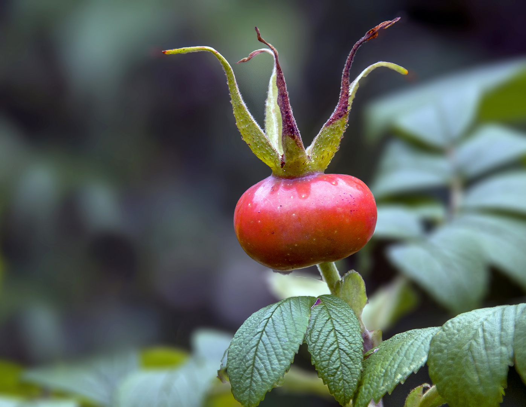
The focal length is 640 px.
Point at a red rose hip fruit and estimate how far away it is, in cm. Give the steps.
Pixel: (298, 176)
Edge pixels: (255, 28), (306, 266)
Apparent size = √((306 − 255)² + (266 − 28)²) = 243 px
Actual size ≈ 4.1 cm
Distance from the camera = focal length × actual size ÷ apparent size = 640 × 4.1 ÷ 243 = 10.8 cm
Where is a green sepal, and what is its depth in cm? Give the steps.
Pixel: (241, 112)
Edge pixels: (197, 46), (278, 168)
Apparent size = √((278 − 197)² + (168 − 46)²) = 146 px
Actual size ≈ 2.5 cm
Distance from the camera = focal length × actual size ÷ apparent size = 640 × 2.5 ÷ 146 = 11.0 cm
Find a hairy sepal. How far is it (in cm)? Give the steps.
Pixel: (282, 121)
Edge pixels: (256, 26), (296, 176)
Apparent size = √((296 − 256)² + (176 − 26)²) = 155 px
Actual size ≈ 2.7 cm
Distance from the camera = focal length × actual size ÷ apparent size = 640 × 2.7 ÷ 155 = 11.1 cm
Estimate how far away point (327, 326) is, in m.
0.103
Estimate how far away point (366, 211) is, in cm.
10.8
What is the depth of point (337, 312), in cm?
10.5
